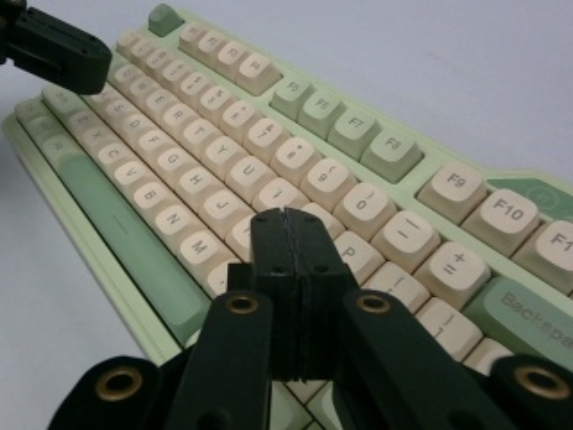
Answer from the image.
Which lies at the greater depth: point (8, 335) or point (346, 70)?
Point (346, 70)
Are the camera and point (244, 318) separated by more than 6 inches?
Nope
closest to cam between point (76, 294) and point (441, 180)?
Point (441, 180)
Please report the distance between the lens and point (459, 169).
5.8 inches
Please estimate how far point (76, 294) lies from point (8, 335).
1.3 inches
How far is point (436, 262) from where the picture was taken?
5.2 inches
